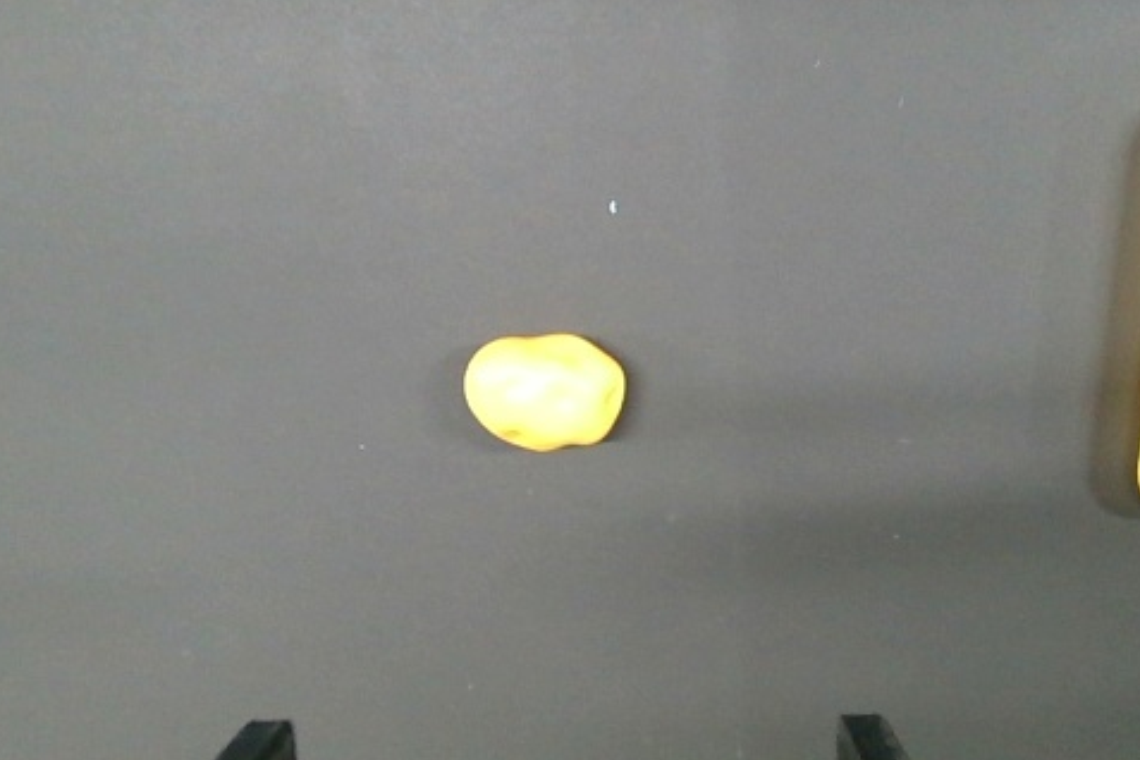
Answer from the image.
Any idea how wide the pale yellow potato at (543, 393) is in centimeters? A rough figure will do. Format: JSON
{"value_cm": 9}

